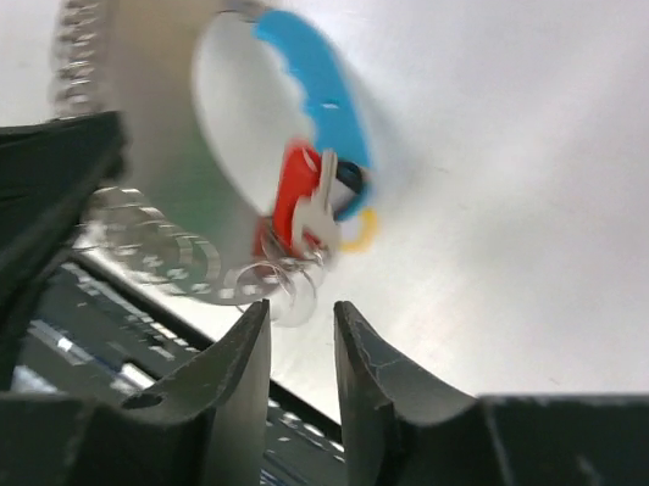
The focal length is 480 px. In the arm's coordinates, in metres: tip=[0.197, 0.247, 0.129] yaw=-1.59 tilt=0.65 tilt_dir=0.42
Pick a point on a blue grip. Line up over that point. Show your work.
Blue grip: pixel (312, 62)
Spot straight below the gripper: (373, 222)
Gap right in the picture: about -0.029 m
Gap up in the picture: about 0.079 m
Picture right, in the arm's axes = (cos(yaw), sin(yaw)) = (cos(-1.59), sin(-1.59)) = (-0.019, -1.000)
Picture up, in the arm's axes = (-sin(yaw), cos(yaw)) = (1.000, -0.019)
Move = gap right * picture right + gap up * picture up = -0.029 * (-0.019, -1.000) + 0.079 * (1.000, -0.019) = (0.080, 0.027) m
Target = tip + move = (0.197, 0.247) + (0.080, 0.027) = (0.277, 0.274) m
Length of the move = sqrt(0.080^2 + 0.027^2) = 0.084 m
Lined up to begin with (within 0.02 m)? 0.084 >= 0.02, so no
